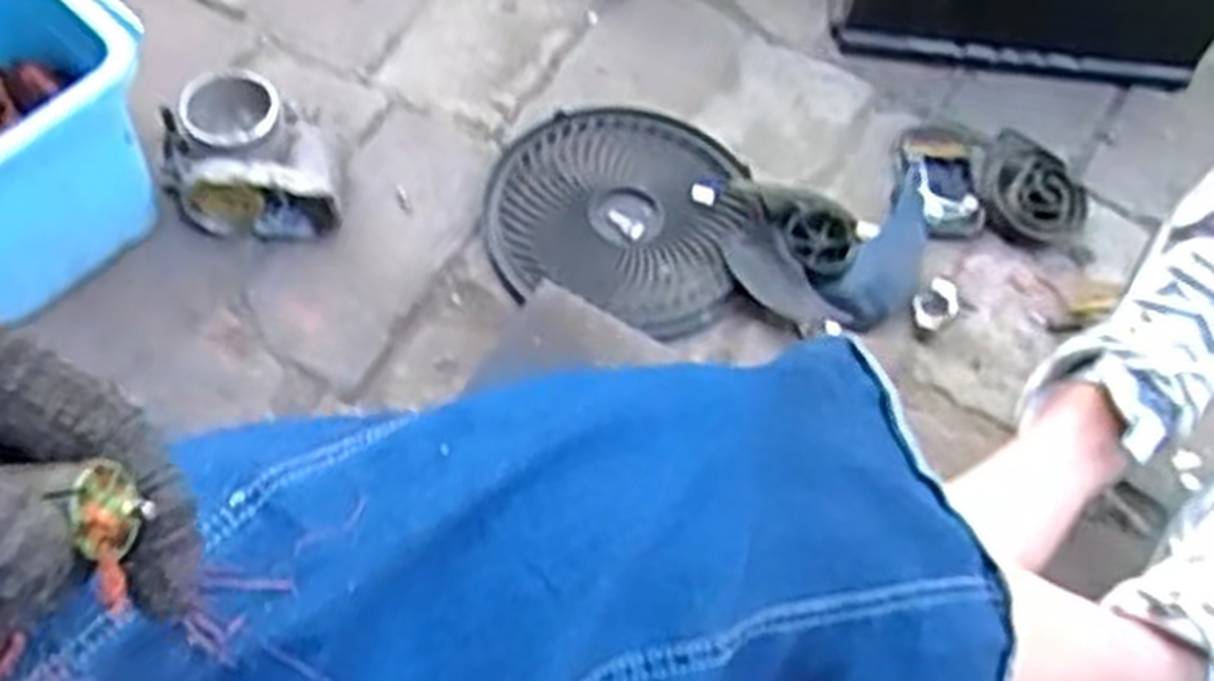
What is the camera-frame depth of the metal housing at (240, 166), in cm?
89.4
